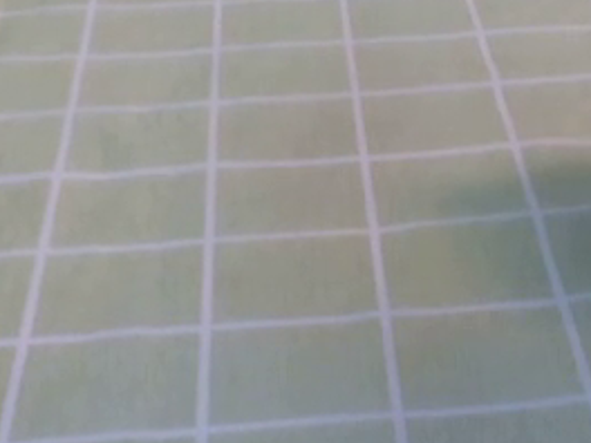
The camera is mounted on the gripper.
Q1. Find the depth of point (157, 401).
[A] 33.9 centimeters
[B] 96.2 centimeters
[C] 48.0 centimeters
[D] 68.0 centimeters
A1. A

Q2. Say how far point (157, 401) is from point (576, 202).
[A] 25.8 centimeters
[B] 14.1 centimeters
A2. B

Q3. Quick one: depth of point (339, 144)?
[A] 43.6 centimeters
[B] 20.7 centimeters
A3. A

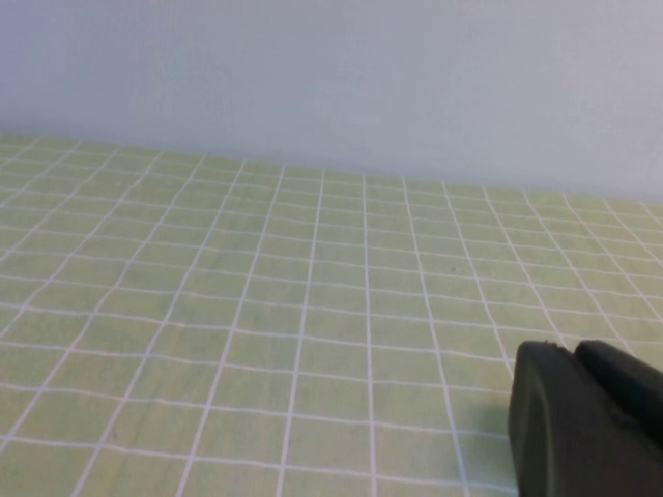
Q4. Find the depth of point (410, 409).
[A] 23.8 centimeters
[B] 14.9 centimeters
[C] 38.1 centimeters
A4. C

Q5. Say how far point (78, 56) is from point (410, 409).
[A] 202.0 centimeters
[B] 31.0 centimeters
[C] 108.2 centimeters
[D] 57.9 centimeters
A5. D

Q6. Quick one: depth of point (78, 56)?
[A] 43.0 centimeters
[B] 72.4 centimeters
A6. B

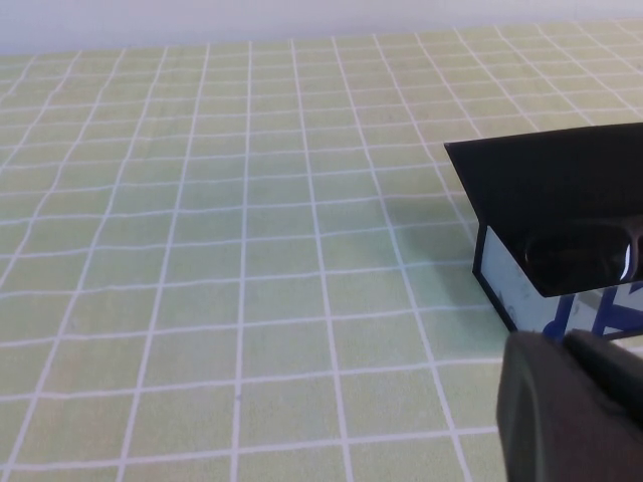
Q7. Find the depth of point (58, 183).
[A] 22.4 centimeters
[B] 46.7 centimeters
A7. B

Q8. Say how far point (121, 123) is from point (247, 253).
[A] 24.7 centimeters
[B] 5.5 centimeters
[C] 15.0 centimeters
[D] 9.1 centimeters
A8. A

Q9. Quick one: depth of point (48, 182)?
[A] 12.1 centimeters
[B] 92.6 centimeters
[C] 47.0 centimeters
[D] 23.8 centimeters
A9. C

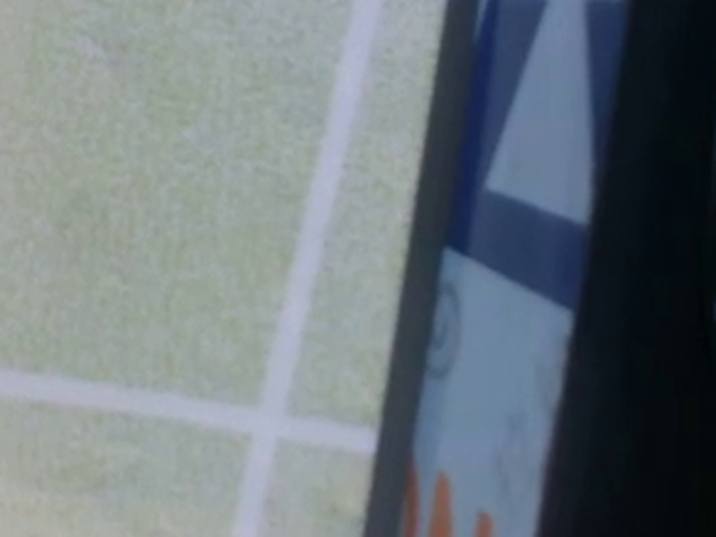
Q10. Find the depth of point (67, 60).
[A] 14.4 centimeters
[B] 9.0 centimeters
[C] 23.1 centimeters
[D] 37.0 centimeters
A10. A

Q11. Say how far point (155, 167) is from point (702, 516).
[A] 6.2 centimeters
[B] 2.9 centimeters
A11. A

Q12. Quick one: depth of point (155, 167)?
[A] 14.9 centimeters
[B] 7.4 centimeters
[C] 59.7 centimeters
[D] 29.8 centimeters
A12. A

